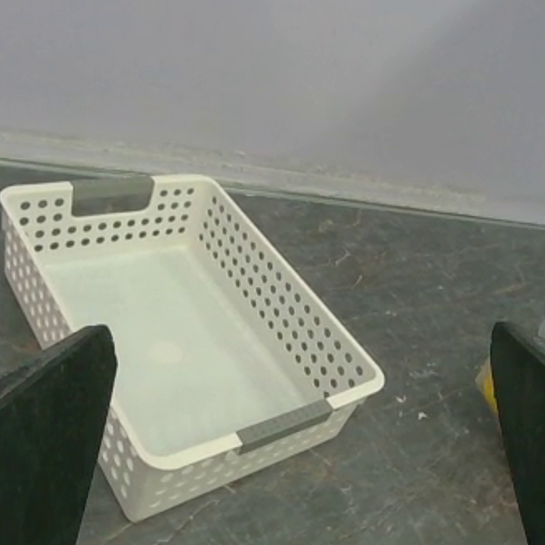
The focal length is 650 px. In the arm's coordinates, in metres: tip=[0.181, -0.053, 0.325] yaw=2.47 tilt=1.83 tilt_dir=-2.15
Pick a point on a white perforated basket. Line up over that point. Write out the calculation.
White perforated basket: pixel (299, 336)
Going straight down, the gripper lands: below the image
Offset right in the image ≈ 0.090 m
Offset up in the image ≈ 0.318 m
Image right, in the arm's axes = (cos(yaw), sin(yaw)) = (cos(2.47), sin(2.47)) = (-0.783, 0.622)
Image up, in the arm's axes = (-sin(yaw), cos(yaw)) = (-0.622, -0.783)
Move = offset right × image right + offset up × image up = 0.090 × (-0.783, 0.622) + 0.318 × (-0.622, -0.783) = (-0.268, -0.193) m
Target = tip + move = (0.181, -0.053) + (-0.268, -0.193) = (-0.087, -0.246) m
Length of the move = √((-0.268)² + (-0.193)²) = 0.330 m
Lined up before moving (within 0.02 m)? 0.330 ≥ 0.02, so no
